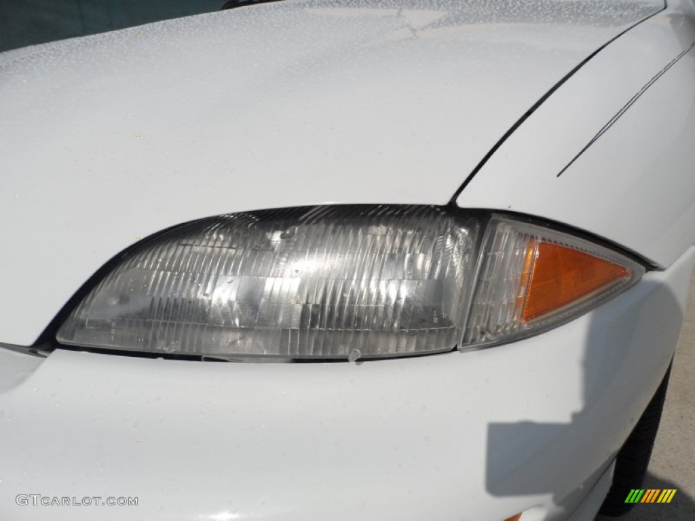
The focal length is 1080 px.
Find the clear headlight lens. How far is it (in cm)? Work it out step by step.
Position in the image: (345, 285)
Endpoints: (74, 310), (641, 268)
Span in the image = √((641 - 74)² + (310 - 268)²) = 569 px
True span ≈ 53.6 cm
Distance from the camera = focal length × true span / span in the image = 1080 × 53.6 / 569 = 101.7 cm
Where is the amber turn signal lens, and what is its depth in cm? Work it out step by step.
Position in the image: (562, 278)
Endpoints: (519, 289), (624, 266)
Span in the image = √((624 - 519)² + (289 - 266)²) = 107 px
True span ≈ 10.2 cm
Distance from the camera = focal length × true span / span in the image = 1080 × 10.2 / 107 = 103.0 cm
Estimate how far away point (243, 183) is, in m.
1.02
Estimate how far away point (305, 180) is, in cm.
101.1
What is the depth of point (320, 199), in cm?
100.2
